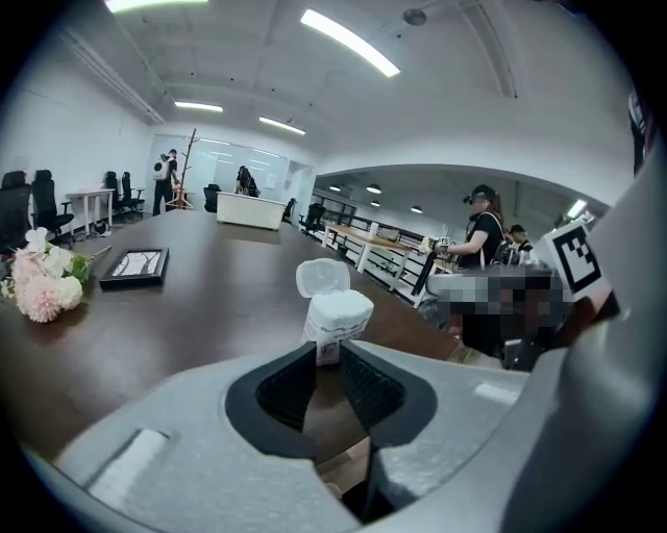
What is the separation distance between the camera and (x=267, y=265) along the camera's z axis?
373 millimetres

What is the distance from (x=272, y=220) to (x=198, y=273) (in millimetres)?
577

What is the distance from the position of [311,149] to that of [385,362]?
19.274ft

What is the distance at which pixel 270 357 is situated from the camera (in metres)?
0.083

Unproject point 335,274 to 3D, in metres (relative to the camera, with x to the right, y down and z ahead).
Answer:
(0.006, 0.012, 0.189)

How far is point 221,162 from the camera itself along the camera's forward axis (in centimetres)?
347.0

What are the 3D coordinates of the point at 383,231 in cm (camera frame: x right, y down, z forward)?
(85.3, -53.2, 245.6)

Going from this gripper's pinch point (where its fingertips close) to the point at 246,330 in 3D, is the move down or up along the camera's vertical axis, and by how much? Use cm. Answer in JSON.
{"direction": "down", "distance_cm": 3.0}

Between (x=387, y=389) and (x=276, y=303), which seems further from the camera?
(x=276, y=303)

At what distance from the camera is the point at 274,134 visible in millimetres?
3828

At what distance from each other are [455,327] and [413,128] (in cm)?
340.8

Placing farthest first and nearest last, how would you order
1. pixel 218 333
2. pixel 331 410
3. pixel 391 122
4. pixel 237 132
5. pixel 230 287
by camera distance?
1. pixel 237 132
2. pixel 391 122
3. pixel 230 287
4. pixel 218 333
5. pixel 331 410

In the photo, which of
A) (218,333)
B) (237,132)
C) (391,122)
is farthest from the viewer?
(237,132)

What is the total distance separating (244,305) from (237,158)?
5.289 meters

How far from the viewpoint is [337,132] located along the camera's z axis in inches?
156.30

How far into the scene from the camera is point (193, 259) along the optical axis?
0.288 m

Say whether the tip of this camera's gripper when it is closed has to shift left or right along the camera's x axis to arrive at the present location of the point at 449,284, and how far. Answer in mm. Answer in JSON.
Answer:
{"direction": "right", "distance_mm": 116}

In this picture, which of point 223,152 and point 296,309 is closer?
point 296,309

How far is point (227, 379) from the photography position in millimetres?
57

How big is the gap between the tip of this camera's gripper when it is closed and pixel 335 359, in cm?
7.4

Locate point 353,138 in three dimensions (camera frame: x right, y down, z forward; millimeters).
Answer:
(606, -3261, 3428)

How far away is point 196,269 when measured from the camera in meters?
0.261

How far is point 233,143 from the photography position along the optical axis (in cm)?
341.0

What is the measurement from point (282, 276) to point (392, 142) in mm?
3485

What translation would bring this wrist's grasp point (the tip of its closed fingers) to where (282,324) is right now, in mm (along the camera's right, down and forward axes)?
(-74, 31, 97)

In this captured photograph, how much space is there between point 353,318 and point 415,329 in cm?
19.8

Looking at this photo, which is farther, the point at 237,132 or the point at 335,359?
the point at 237,132
